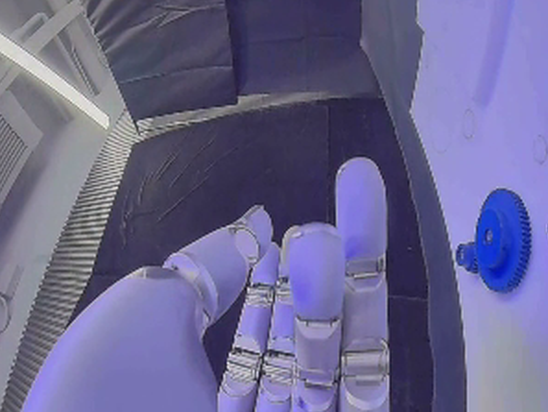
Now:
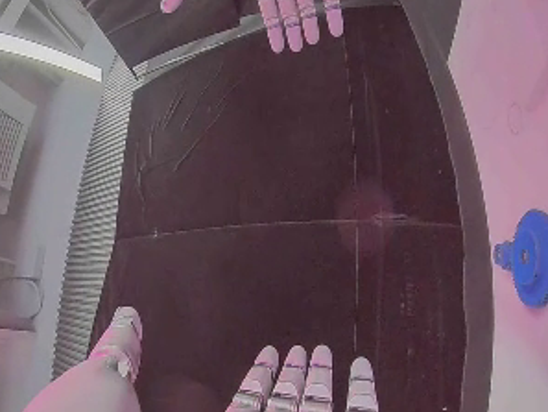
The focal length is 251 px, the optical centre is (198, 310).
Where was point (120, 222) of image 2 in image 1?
[99, 259]
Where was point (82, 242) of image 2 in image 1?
[58, 272]
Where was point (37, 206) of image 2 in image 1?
[24, 228]
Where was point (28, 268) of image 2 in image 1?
[2, 285]
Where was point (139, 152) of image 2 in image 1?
[127, 199]
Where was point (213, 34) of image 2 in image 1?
[211, 107]
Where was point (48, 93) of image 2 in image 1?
[56, 128]
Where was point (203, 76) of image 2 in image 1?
[198, 142]
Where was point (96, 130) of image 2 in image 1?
[93, 172]
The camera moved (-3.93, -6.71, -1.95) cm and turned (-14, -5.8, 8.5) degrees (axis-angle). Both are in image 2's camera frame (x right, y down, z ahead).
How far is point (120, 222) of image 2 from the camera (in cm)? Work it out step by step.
Match in image 1: (99, 259)
Lens distortion: too large to triangulate
Estimated depth ≈ 113.4 cm
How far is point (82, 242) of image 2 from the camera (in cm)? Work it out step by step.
Match in image 1: (58, 272)
Lens distortion: too large to triangulate
Estimated depth ≈ 127.3 cm
